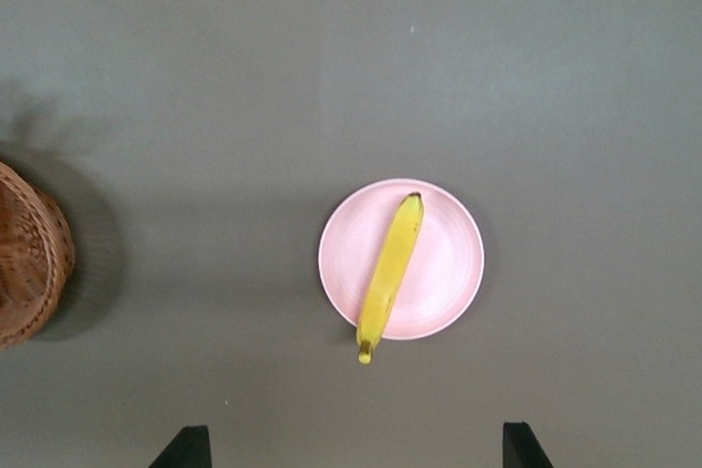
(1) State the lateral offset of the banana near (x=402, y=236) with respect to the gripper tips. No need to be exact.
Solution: 30 mm right.
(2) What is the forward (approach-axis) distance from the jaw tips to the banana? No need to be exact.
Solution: About 421 mm.
